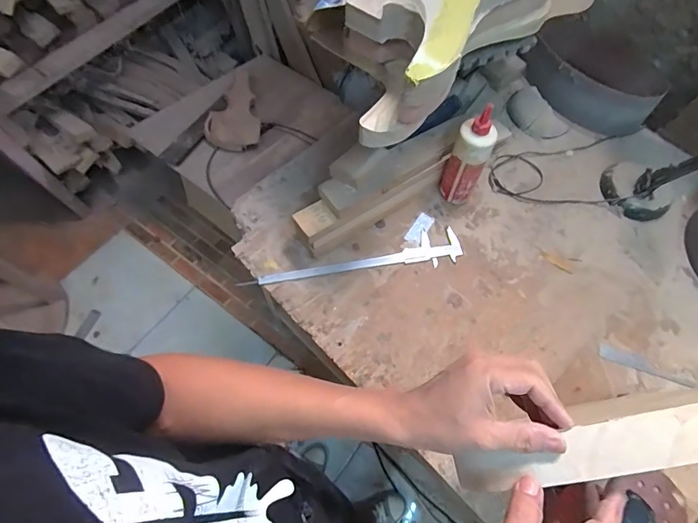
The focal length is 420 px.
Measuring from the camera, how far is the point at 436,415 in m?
0.343

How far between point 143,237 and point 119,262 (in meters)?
0.120

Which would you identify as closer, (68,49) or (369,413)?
(369,413)

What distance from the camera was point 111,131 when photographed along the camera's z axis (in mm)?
1441

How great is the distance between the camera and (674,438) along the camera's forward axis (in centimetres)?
30.2

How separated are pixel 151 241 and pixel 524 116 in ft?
4.416

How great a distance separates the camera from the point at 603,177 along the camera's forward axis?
34.43 inches

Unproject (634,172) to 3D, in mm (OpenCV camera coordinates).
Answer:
(599, -186, 849)

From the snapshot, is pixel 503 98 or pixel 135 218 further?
pixel 135 218

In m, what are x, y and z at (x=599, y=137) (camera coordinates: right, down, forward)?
(0.579, -0.287, 0.939)

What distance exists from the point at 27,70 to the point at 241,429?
1268 millimetres

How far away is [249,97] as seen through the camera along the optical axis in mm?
1442

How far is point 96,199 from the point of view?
5.281 ft

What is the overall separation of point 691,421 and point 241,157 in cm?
128.7

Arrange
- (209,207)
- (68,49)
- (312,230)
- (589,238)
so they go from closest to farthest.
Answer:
(312,230)
(589,238)
(68,49)
(209,207)

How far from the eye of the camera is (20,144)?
1.272m

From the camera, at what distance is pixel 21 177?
158.3 cm

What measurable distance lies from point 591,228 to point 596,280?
0.377 ft

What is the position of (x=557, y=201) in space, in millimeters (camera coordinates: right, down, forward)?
(439, -126, 862)

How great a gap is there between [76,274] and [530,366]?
5.331 feet

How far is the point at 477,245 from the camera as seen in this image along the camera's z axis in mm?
828

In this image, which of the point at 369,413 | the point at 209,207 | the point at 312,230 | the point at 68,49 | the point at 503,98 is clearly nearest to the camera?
the point at 369,413

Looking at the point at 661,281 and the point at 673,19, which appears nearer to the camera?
the point at 661,281
